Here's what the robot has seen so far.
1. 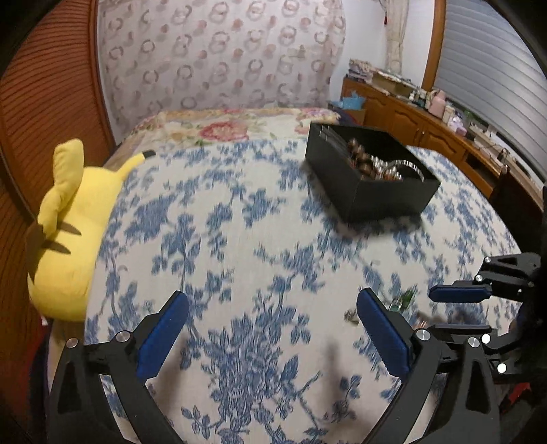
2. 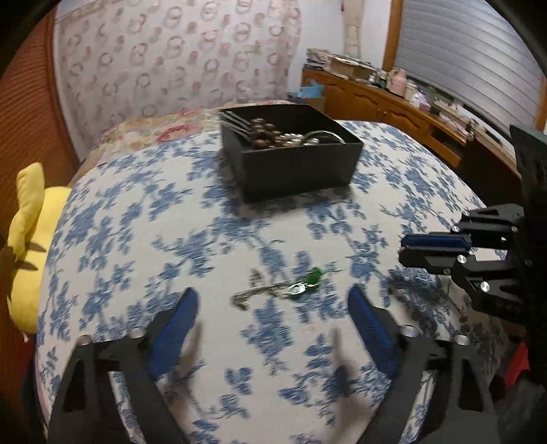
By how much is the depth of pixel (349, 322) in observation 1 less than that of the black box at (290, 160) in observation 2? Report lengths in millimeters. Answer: 33 mm
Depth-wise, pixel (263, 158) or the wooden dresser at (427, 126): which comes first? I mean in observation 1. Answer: Pixel (263, 158)
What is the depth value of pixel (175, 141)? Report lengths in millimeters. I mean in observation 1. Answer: Roughly 873 mm
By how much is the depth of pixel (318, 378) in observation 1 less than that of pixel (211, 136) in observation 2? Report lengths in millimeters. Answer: 180 mm
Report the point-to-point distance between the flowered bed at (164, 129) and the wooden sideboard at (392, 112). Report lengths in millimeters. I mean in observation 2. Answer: Roughly 1491 mm
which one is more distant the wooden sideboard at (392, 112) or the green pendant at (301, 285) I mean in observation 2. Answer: The wooden sideboard
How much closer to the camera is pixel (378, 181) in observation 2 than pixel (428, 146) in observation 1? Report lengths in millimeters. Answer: 861 mm
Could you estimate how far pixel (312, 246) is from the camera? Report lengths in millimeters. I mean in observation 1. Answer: Roughly 186 mm
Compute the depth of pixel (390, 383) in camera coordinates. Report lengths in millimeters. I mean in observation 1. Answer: Roughly 108 mm
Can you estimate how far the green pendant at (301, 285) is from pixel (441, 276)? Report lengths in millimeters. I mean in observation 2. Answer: Roughly 149 mm
